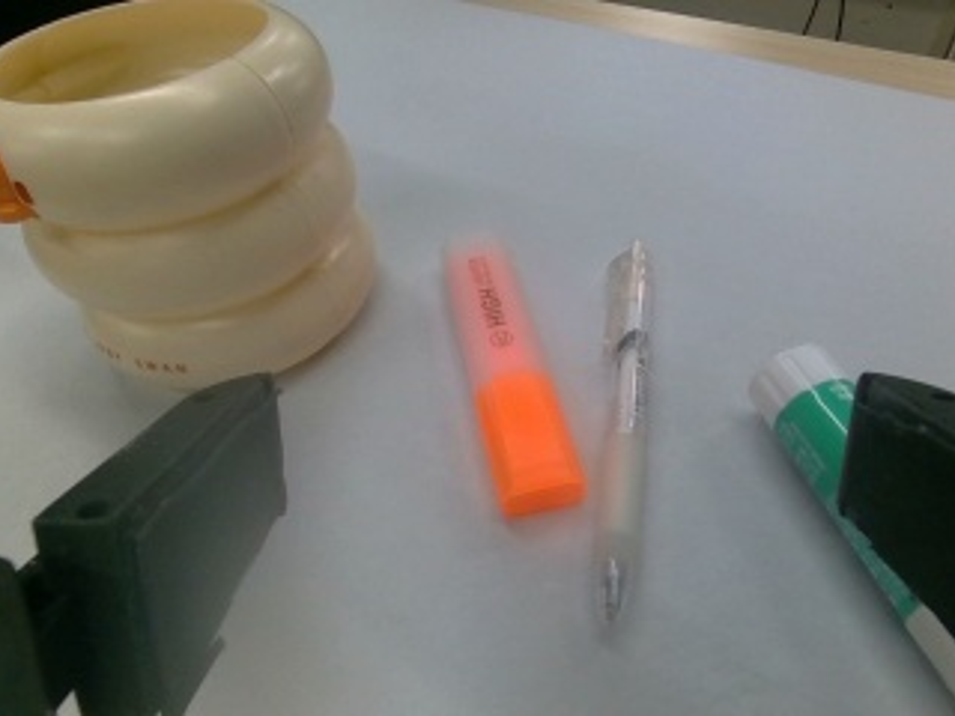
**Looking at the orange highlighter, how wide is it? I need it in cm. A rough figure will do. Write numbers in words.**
Two centimetres

